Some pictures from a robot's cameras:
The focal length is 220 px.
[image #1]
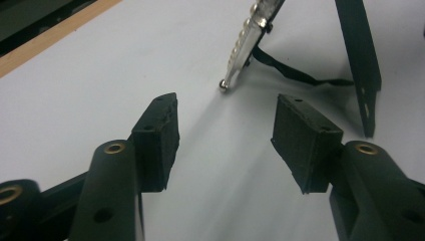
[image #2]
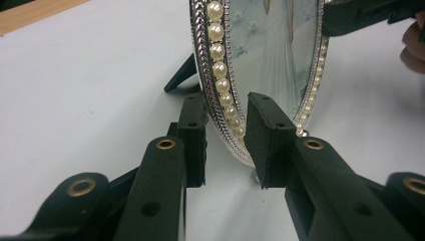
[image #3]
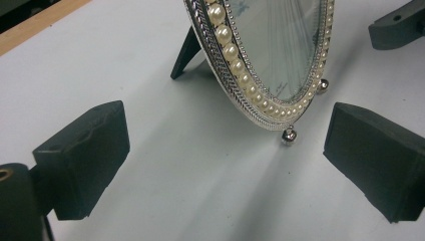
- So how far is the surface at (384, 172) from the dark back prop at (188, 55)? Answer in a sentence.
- I get 163 mm.
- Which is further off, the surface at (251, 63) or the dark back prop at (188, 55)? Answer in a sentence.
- The dark back prop at (188, 55) is the farther one.
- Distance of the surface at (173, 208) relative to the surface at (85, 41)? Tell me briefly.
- Around 224 mm.
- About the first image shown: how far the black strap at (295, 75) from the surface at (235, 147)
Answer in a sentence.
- They're about 95 mm apart.
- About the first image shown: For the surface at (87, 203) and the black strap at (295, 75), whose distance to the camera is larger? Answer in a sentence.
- I think the black strap at (295, 75).
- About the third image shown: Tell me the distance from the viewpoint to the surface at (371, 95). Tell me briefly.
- Around 176 mm.
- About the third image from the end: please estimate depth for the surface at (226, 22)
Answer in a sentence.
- That's 277 mm.
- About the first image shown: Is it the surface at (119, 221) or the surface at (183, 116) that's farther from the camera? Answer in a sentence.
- The surface at (183, 116) is further away.
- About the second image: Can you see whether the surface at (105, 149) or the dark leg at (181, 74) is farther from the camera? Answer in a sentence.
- It would be the dark leg at (181, 74).
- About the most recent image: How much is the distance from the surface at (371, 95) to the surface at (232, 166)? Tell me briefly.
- About 128 mm, straight-line.
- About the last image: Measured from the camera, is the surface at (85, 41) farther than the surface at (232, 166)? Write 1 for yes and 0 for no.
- 1
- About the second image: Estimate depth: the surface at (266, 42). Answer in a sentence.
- That's 123 mm.
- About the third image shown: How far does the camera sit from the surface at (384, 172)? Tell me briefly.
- About 66 mm from the camera.
